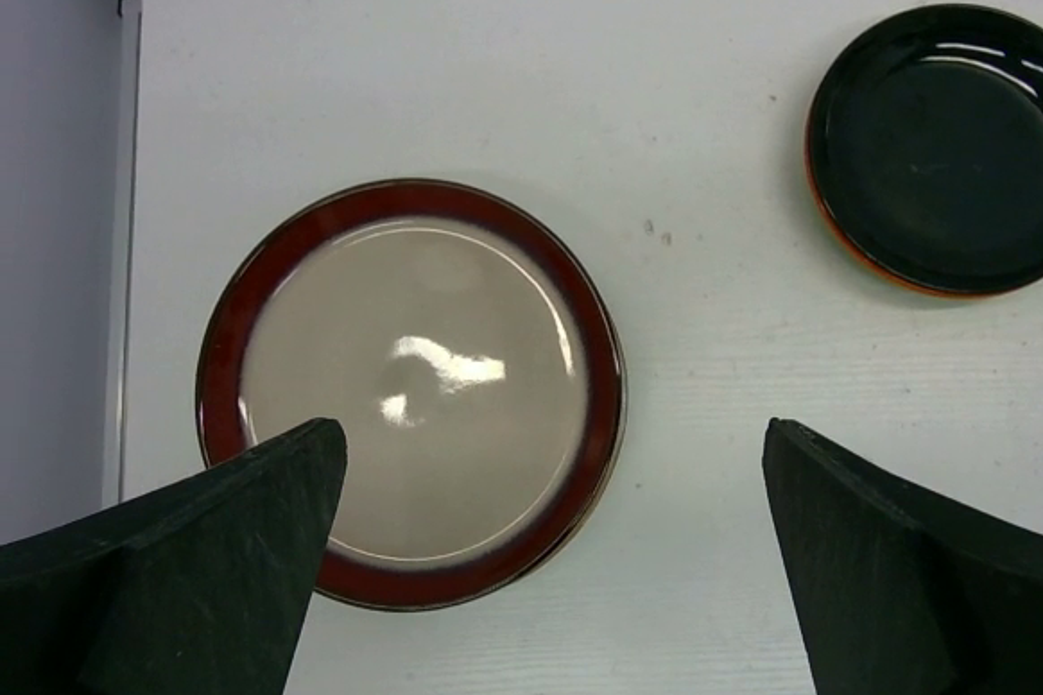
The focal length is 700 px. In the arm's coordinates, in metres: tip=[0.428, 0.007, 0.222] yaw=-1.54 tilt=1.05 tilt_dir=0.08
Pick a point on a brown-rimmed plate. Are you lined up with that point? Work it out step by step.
Brown-rimmed plate: at (413, 384)
Where the gripper would land if it went straight down: (597, 454)
Gap right in the picture ~ -0.094 m
Gap up in the picture ~ 0.036 m
Picture right, in the arm's axes = (cos(yaw), sin(yaw)) = (cos(-1.54), sin(-1.54)) = (0.031, -1.000)
Picture up, in the arm's axes = (-sin(yaw), cos(yaw)) = (1.000, 0.031)
Move = gap right * picture right + gap up * picture up = -0.094 * (0.031, -1.000) + 0.036 * (1.000, 0.031) = (0.033, 0.095) m
Target = tip + move = (0.428, 0.007) + (0.033, 0.095) = (0.461, 0.102) m
Distance to move = sqrt(0.033**2 + 0.095**2) = 0.101 m
Lined up (within 0.02 m)? 0.101 >= 0.02, so no
